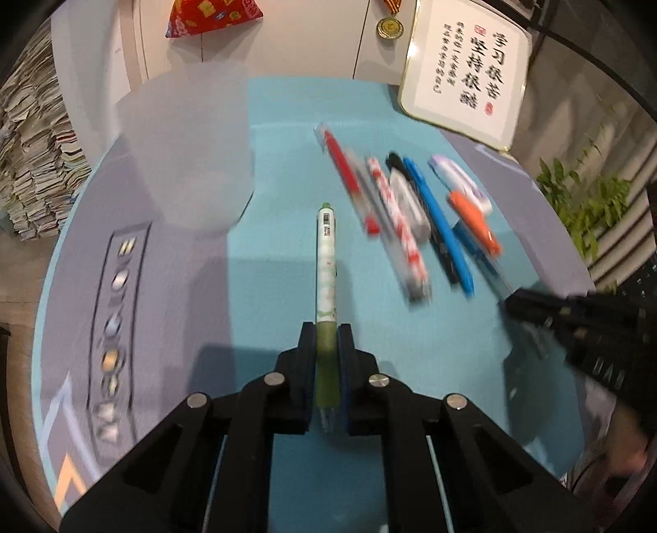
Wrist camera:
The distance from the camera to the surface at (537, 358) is 13.2cm.
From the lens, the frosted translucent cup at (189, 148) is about 9.8cm away.
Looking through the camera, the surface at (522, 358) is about 13.2cm away.
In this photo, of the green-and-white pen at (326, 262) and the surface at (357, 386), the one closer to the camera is the surface at (357, 386).
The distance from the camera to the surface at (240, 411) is 6.1cm.
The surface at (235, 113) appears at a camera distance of 10.7cm.
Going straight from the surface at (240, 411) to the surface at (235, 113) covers 13.2cm.
